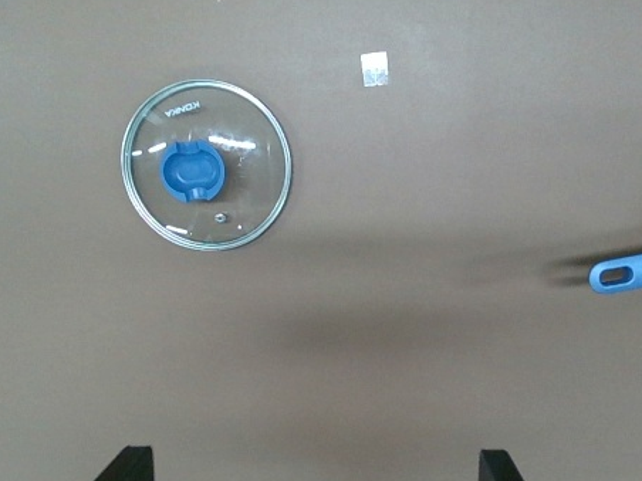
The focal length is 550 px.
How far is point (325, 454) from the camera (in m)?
0.62
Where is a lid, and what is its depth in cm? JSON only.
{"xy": [208, 163], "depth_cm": 50.3}
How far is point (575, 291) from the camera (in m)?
0.57
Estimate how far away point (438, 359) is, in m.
0.59
